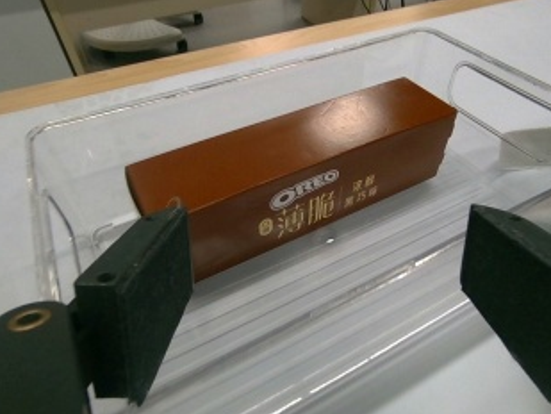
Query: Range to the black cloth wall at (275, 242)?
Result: There isn't a black cloth wall in this view.
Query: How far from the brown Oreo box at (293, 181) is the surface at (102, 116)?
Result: 0.108 m or so.
